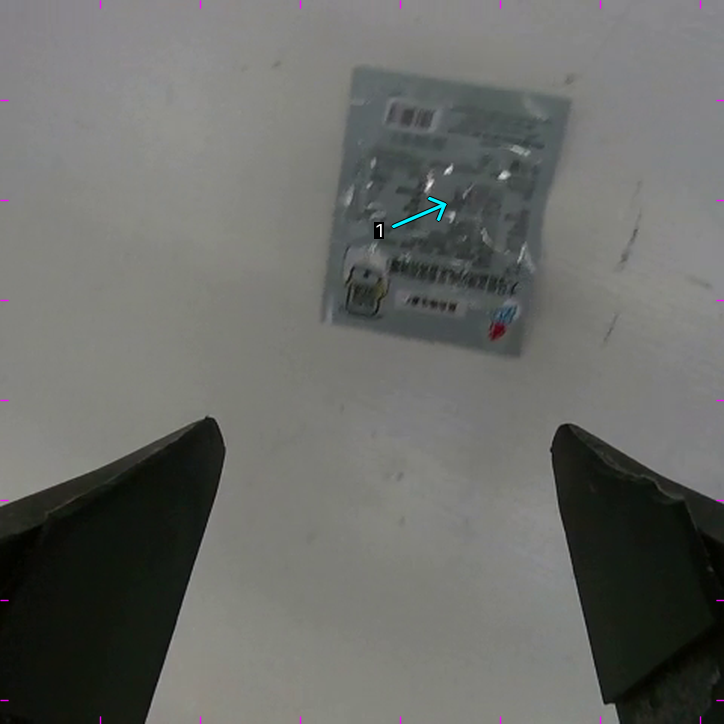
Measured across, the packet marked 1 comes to 8.8cm.
